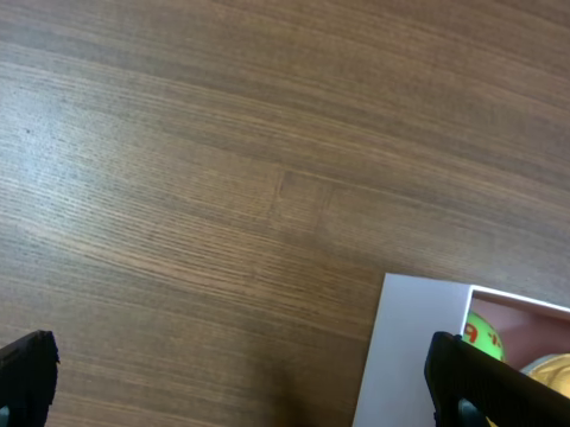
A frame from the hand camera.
(1) distance left right from fingers to the green ball? Give it in centimeters. Number only. Use signs: + is right.
Solution: 13.8
(2) If the end effector travels 14 centimetres straight along where it's pointed, does it stop short of the green ball?
Solution: no
